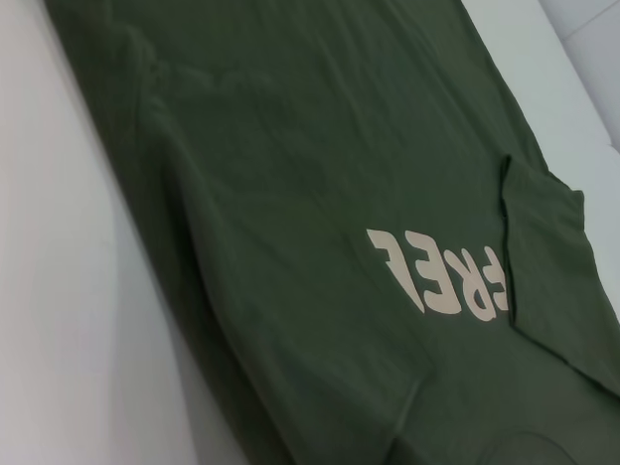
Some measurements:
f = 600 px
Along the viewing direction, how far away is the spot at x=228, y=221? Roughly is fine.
Close to 26 centimetres.

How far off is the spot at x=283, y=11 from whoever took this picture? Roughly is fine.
I'd estimate 39 centimetres.

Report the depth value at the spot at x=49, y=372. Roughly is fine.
Maybe 18 centimetres.

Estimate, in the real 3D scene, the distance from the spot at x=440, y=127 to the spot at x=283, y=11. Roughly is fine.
Somewhere around 16 centimetres.

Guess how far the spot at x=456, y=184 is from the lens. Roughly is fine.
Close to 44 centimetres.

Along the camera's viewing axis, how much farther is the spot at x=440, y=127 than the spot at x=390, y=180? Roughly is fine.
Around 9 centimetres, I think.

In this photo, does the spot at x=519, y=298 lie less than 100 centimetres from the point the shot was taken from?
yep

